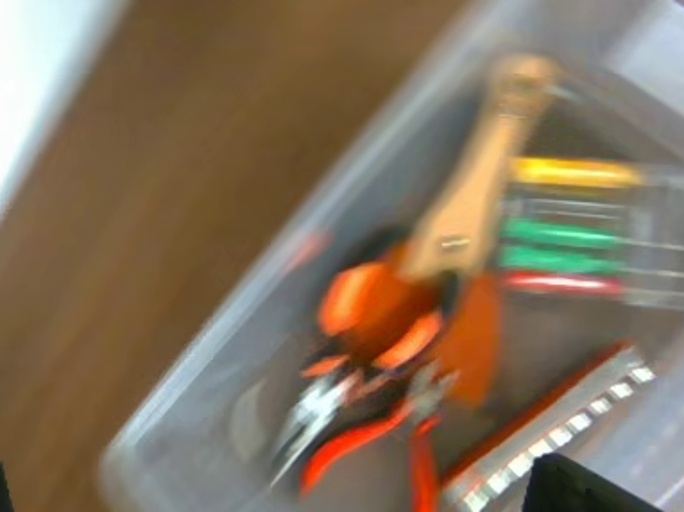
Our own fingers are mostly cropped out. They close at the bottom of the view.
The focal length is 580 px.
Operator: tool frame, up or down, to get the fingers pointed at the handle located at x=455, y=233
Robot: down
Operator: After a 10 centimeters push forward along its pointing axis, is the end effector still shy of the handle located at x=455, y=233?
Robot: yes
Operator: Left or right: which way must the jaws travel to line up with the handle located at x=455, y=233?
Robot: right
